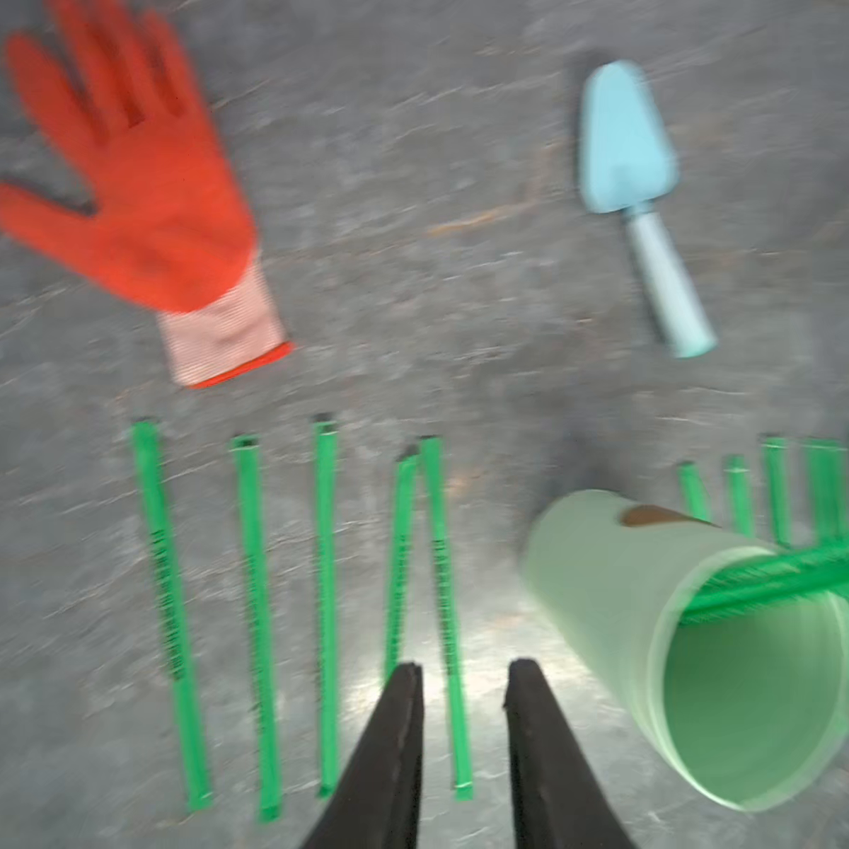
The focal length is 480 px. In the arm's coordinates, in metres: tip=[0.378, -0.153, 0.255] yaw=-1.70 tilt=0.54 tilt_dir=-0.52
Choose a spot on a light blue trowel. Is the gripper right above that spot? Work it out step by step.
Light blue trowel: pixel (627, 151)
Going straight down, the gripper lands at: (379, 506)
Gap right in the image ≈ 0.181 m
Gap up in the image ≈ 0.242 m
Image right, in the arm's axes = (cos(yaw), sin(yaw)) = (cos(-1.70), sin(-1.70)) = (-0.129, -0.992)
Image up, in the arm's axes = (-sin(yaw), cos(yaw)) = (0.992, -0.129)
Move = gap right * image right + gap up * image up = 0.181 * (-0.129, -0.992) + 0.242 * (0.992, -0.129) = (0.217, -0.211) m
Target = tip + move = (0.378, -0.153) + (0.217, -0.211) = (0.595, -0.364) m
Distance to move = sqrt(0.217^2 + (-0.211)^2) = 0.303 m
Lined up (within 0.02 m)? 0.303 >= 0.02, so no
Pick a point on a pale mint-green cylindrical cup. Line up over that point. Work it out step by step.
Pale mint-green cylindrical cup: pixel (735, 694)
Going straight down, the gripper lands at: (379, 506)
Gap right in the image ≈ 0.187 m
Gap up in the image ≈ -0.088 m
Image right, in the arm's axes = (cos(yaw), sin(yaw)) = (cos(-1.70), sin(-1.70)) = (-0.129, -0.992)
Image up, in the arm's axes = (-sin(yaw), cos(yaw)) = (0.992, -0.129)
Move = gap right * image right + gap up * image up = 0.187 * (-0.129, -0.992) + (-0.088) * (0.992, -0.129) = (-0.111, -0.174) m
Target = tip + move = (0.378, -0.153) + (-0.111, -0.174) = (0.267, -0.327) m
Distance to move = sqrt((-0.111)^2 + (-0.174)^2) = 0.206 m
Lined up before the move (within 0.02 m)? 0.206 >= 0.02, so no
